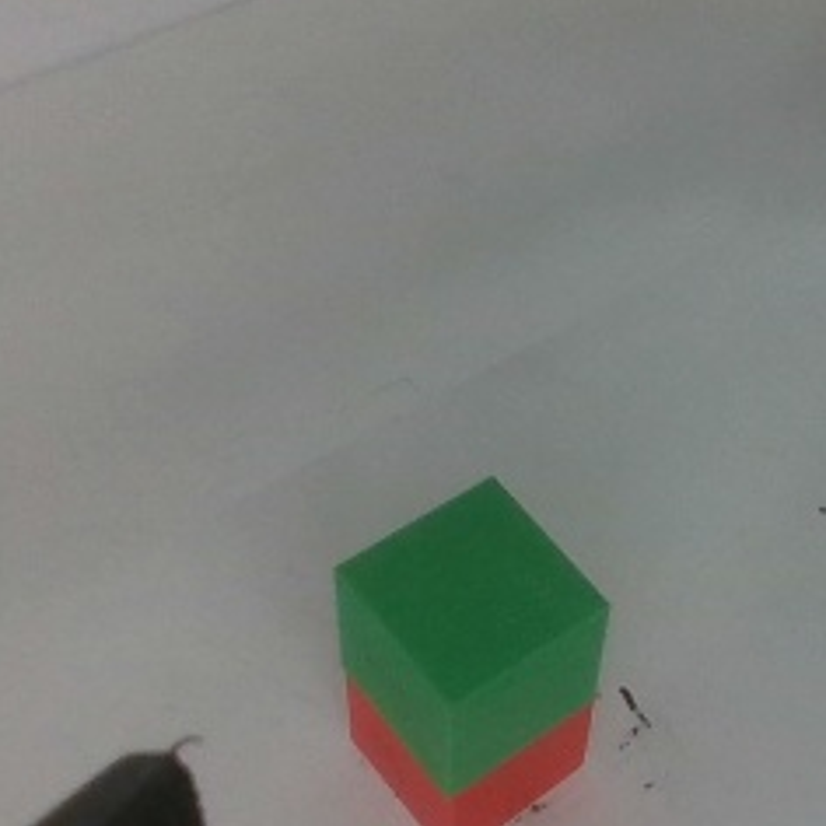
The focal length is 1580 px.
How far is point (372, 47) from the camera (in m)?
0.698
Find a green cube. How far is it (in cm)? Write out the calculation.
Location: (470, 607)
Endpoints: (402, 531), (540, 729)
Size in the image = sqrt((540 - 402)^2 + (729 - 531)^2) = 241 px
Physical size ≈ 6.7 cm
Depth = focal length * physical size / size in the image = 1580 * 6.7 / 241 = 43.9 cm
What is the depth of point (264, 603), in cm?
52.1
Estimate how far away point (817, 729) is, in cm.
50.9
